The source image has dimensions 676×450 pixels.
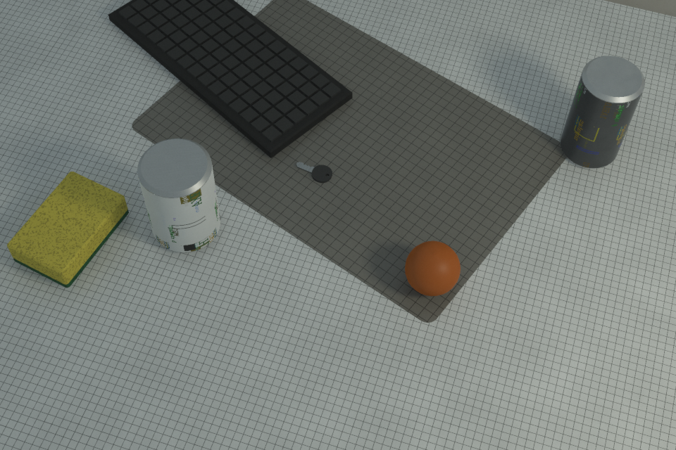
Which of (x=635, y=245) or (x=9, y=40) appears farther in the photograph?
(x=9, y=40)

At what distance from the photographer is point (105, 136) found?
1.141 metres

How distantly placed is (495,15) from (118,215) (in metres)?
0.543

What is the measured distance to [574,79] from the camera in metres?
1.199

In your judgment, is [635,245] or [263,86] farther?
[263,86]

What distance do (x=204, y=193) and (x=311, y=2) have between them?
0.391m

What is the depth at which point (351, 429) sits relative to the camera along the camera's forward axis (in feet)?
3.108

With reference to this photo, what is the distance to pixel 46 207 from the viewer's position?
1.047 metres

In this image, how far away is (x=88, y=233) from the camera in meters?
1.030

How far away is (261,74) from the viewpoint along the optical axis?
3.848ft

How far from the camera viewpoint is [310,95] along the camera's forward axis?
3.802 ft

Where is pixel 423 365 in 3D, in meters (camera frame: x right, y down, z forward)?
(0.085, 0.140, 0.986)

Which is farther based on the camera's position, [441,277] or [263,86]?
[263,86]

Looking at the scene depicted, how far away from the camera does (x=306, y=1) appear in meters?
1.266

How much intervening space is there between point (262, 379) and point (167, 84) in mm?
405

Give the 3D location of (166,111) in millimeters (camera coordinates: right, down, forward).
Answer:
(-202, -134, 1162)

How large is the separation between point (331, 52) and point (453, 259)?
355 millimetres
